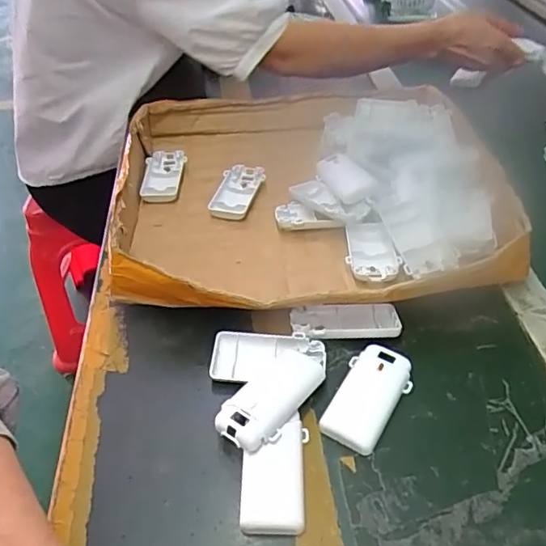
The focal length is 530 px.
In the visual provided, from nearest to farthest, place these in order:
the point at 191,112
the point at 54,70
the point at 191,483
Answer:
the point at 191,483 → the point at 191,112 → the point at 54,70

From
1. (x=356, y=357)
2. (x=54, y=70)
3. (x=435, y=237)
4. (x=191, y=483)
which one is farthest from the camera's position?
(x=54, y=70)

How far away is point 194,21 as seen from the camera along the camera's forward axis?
0.71m

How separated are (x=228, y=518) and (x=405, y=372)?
182 mm

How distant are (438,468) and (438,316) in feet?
0.49

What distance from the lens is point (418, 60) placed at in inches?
30.26

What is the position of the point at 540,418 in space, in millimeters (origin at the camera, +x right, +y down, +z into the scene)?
(206, 112, 420)

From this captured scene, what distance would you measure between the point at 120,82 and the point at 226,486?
25.02 inches

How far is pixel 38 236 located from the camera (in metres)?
1.07

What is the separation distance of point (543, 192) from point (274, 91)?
384 millimetres

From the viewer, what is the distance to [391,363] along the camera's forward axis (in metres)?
0.45

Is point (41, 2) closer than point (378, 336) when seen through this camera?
No

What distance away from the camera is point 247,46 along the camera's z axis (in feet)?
2.32

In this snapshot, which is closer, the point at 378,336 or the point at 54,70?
the point at 378,336

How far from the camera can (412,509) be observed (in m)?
0.38

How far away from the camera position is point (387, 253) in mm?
537

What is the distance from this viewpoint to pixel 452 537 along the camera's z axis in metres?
0.36

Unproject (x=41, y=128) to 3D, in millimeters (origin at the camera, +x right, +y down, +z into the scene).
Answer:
(-377, -236, 843)

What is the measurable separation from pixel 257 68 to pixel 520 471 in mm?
580

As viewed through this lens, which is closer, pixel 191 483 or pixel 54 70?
pixel 191 483

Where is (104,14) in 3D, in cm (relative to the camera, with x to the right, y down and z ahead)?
(-23.8, -36.5, 73.1)

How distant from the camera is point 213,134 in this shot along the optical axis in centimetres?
72.1

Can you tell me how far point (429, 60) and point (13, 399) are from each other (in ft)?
2.31
